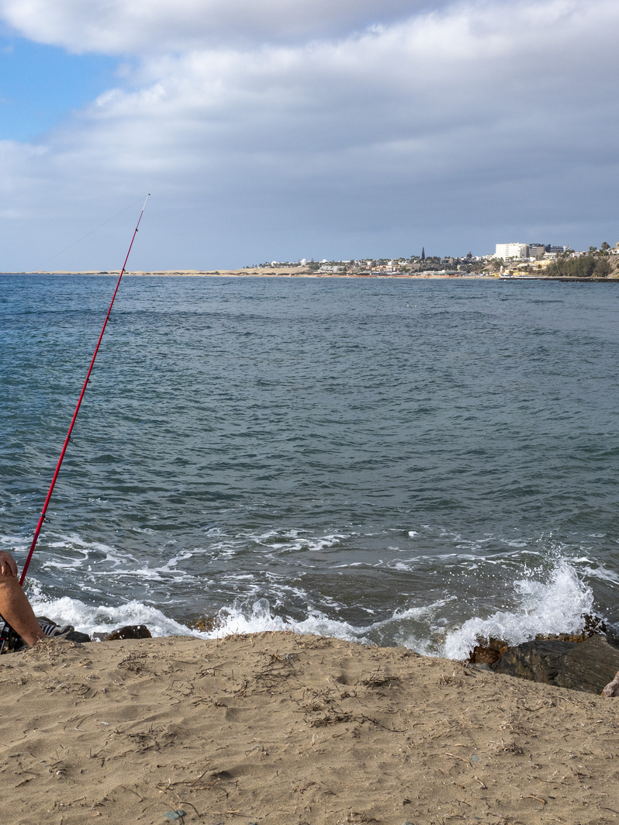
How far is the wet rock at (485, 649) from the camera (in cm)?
596.1
